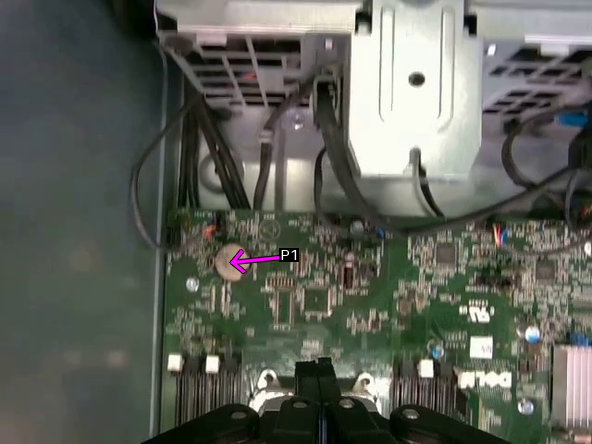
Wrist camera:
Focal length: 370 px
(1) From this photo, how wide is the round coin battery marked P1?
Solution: Somewhere near 20 millimeters.
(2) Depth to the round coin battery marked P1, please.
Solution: I'd say 208 millimeters.
